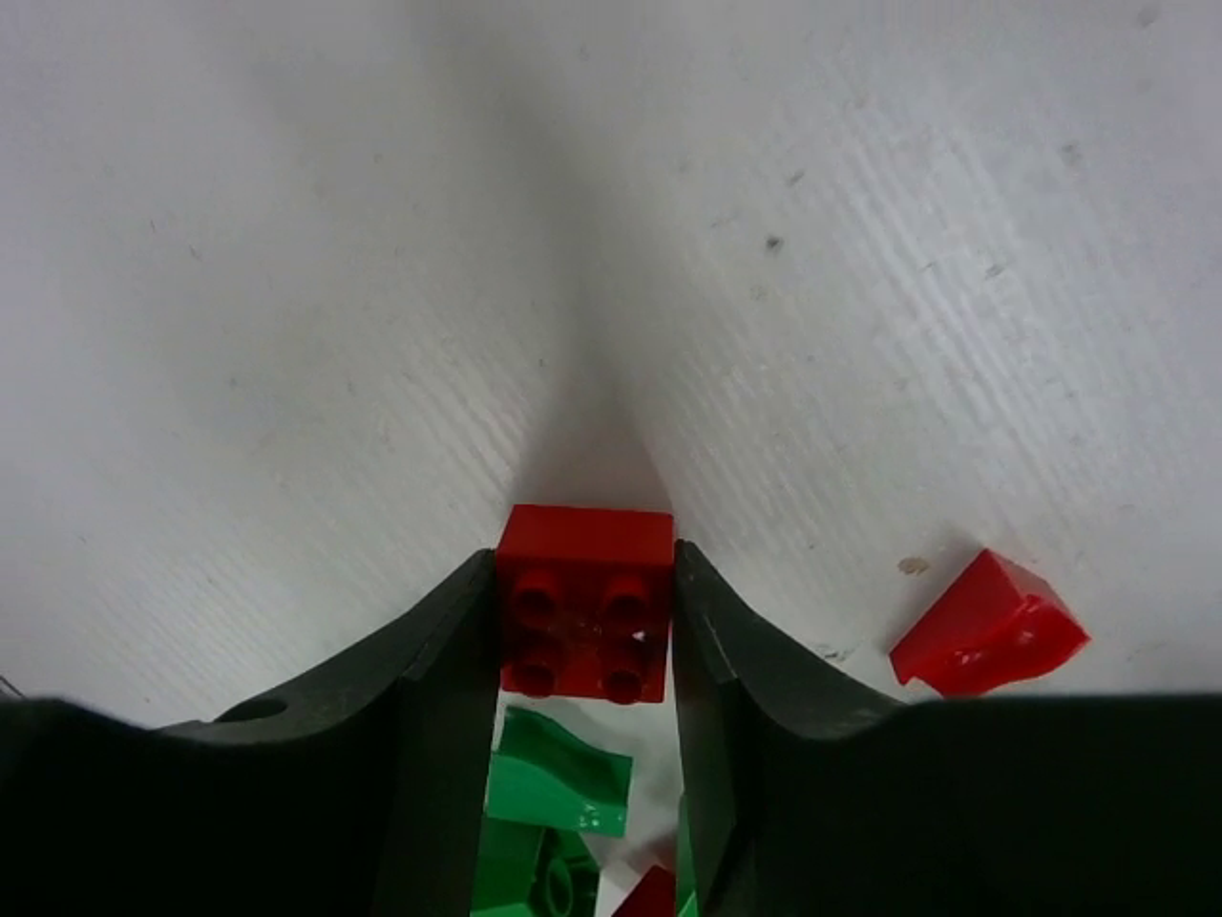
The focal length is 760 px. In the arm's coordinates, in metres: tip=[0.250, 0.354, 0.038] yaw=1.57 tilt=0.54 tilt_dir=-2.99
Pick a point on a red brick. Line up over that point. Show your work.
Red brick: pixel (587, 608)
Where the gripper would land: (588, 561)
Gap right in the image: about 0.001 m
Gap up in the image: about -0.004 m
Image right, in the arm's axes = (cos(yaw), sin(yaw)) = (cos(1.57), sin(1.57)) = (0.001, 1.000)
Image up, in the arm's axes = (-sin(yaw), cos(yaw)) = (-1.000, 0.001)
Move = gap right * image right + gap up * image up = 0.001 * (0.001, 1.000) + (-0.004) * (-1.000, 0.001) = (0.004, 0.001) m
Goal = tip + move = (0.250, 0.354) + (0.004, 0.001) = (0.254, 0.355) m
Distance to move = sqrt(0.004^2 + 0.001^2) = 0.004 m
Lined up already (within 0.02 m)? 0.004 < 0.02, so yes
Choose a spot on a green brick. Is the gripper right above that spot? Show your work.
Green brick: pixel (556, 774)
Where the gripper would land: (588, 561)
Gap right in the image: about -0.009 m
Gap up in the image: about -0.053 m
Image right, in the arm's axes = (cos(yaw), sin(yaw)) = (cos(1.57), sin(1.57)) = (0.001, 1.000)
Image up, in the arm's axes = (-sin(yaw), cos(yaw)) = (-1.000, 0.001)
Move = gap right * image right + gap up * image up = -0.009 * (0.001, 1.000) + (-0.053) * (-1.000, 0.001) = (0.053, -0.009) m
Goal = tip + move = (0.250, 0.354) + (0.053, -0.009) = (0.303, 0.345) m
Distance to move = sqrt(0.053^2 + (-0.009)^2) = 0.054 m
Lined up (within 0.02 m)? 0.054 >= 0.02, so no
